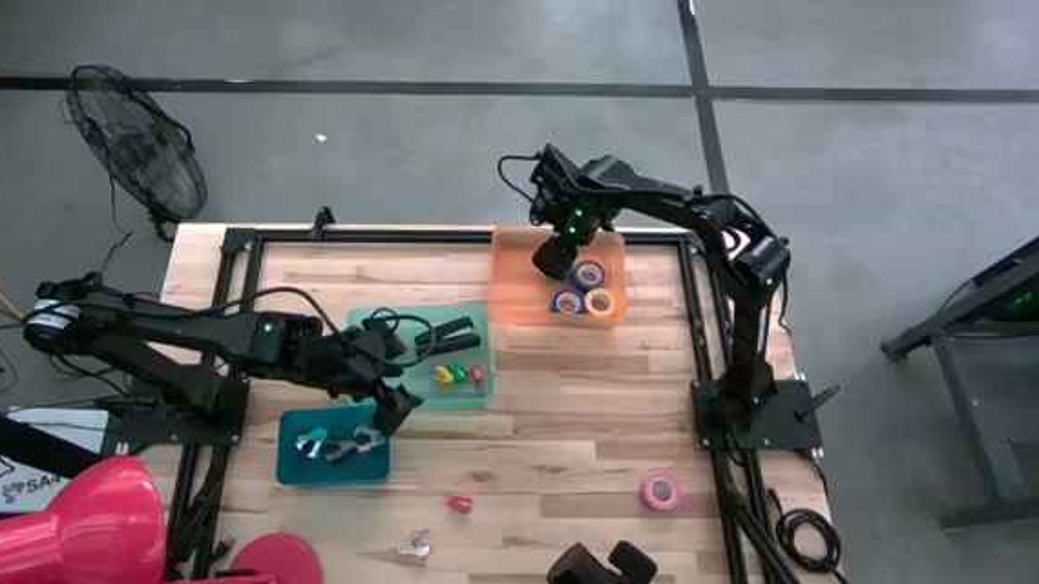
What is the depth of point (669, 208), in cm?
78.0
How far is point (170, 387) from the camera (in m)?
0.86
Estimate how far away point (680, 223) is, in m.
0.78
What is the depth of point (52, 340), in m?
0.66
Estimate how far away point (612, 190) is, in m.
0.83
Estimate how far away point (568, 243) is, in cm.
103.3
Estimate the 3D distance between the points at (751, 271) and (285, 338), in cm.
57.9
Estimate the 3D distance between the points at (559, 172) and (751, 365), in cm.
41.4
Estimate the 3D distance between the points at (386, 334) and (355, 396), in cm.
10.1
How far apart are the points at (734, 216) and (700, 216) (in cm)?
4.6
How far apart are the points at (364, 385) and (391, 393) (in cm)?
4.2
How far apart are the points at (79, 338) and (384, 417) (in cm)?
36.7
